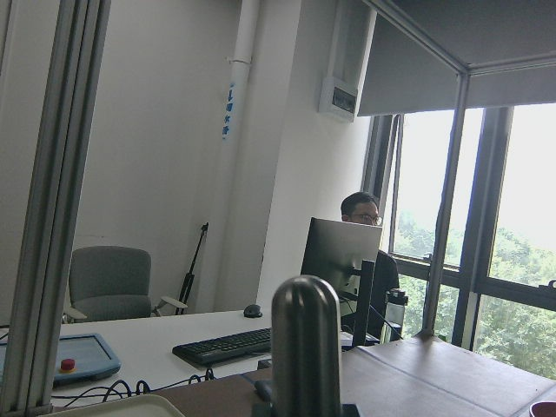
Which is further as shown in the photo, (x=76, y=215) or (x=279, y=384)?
(x=76, y=215)

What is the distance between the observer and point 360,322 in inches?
51.41

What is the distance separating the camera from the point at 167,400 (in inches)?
26.46

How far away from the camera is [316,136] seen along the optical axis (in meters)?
2.75

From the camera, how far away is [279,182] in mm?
2546

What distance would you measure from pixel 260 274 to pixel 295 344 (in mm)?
2425

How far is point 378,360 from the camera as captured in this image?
42.42 inches

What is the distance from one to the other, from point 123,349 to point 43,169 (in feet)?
2.42

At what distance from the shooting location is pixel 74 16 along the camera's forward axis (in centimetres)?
55.8

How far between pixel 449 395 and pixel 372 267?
0.48m

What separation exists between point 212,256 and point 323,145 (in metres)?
1.08

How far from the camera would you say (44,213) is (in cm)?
55.5

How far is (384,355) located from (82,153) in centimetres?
92.3

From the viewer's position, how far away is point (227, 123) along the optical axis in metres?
2.71

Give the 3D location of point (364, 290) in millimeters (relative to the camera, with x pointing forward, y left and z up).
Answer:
(1311, -279, -259)

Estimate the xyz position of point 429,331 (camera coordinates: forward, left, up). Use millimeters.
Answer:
(1371, -513, -410)

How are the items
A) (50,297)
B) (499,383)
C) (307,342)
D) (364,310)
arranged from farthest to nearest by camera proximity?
(364,310) → (499,383) → (50,297) → (307,342)

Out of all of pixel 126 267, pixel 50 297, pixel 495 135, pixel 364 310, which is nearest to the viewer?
pixel 50 297

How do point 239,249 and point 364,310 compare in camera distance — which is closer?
point 364,310

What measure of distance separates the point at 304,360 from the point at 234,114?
8.797ft

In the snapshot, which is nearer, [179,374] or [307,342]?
[307,342]

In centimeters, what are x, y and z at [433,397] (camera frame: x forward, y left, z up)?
(88.4, -33.9, -40.9)

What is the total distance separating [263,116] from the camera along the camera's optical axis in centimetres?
261.8
